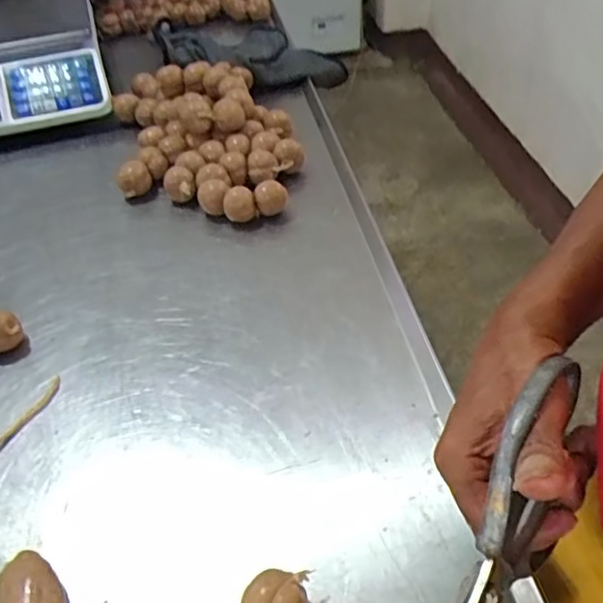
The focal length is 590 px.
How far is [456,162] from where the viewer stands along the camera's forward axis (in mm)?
2099

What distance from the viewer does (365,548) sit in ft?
1.279

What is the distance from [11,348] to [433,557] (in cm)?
37.7

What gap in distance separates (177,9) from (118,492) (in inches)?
33.04

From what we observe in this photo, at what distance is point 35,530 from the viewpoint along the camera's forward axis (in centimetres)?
40.6

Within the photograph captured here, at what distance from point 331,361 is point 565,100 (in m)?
1.766

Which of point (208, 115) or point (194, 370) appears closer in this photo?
point (194, 370)

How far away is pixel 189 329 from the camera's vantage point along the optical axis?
20.65 inches

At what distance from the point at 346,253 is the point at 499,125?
1.681 m

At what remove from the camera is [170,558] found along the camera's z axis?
389 mm

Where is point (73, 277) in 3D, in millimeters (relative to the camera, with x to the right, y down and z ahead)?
(-220, -23, 575)

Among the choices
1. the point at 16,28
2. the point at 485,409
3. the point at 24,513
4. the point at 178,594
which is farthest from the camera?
the point at 16,28

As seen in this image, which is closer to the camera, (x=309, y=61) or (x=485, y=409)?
(x=485, y=409)

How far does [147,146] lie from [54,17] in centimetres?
33.5

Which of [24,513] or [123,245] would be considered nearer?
[24,513]

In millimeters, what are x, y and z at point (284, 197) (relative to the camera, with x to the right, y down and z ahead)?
(-18, -109, 620)

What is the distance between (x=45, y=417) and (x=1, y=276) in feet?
0.611

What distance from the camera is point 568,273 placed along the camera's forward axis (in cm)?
33.2

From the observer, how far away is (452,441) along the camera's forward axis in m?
0.313

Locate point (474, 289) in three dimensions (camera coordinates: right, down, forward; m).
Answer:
(0.488, -0.034, 1.670)

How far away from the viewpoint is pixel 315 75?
0.860m

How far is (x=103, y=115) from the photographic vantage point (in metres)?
0.747

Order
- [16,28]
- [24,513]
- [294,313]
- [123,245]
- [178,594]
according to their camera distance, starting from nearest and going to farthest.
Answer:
[178,594] → [24,513] → [294,313] → [123,245] → [16,28]
